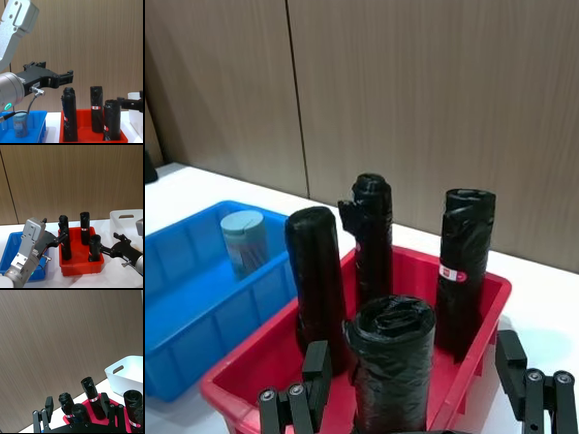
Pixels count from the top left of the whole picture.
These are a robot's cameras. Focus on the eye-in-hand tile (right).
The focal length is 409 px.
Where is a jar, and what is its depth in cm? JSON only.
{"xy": [245, 239], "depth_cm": 47.3}
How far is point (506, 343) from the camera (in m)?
0.152
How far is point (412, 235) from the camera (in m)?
0.632
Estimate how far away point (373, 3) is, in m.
0.521
